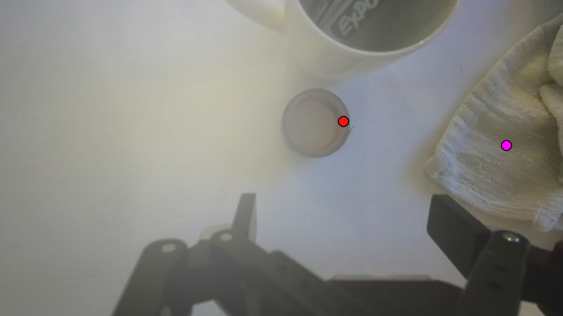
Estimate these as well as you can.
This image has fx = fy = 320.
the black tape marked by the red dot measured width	5 cm.
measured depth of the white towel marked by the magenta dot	25 cm.
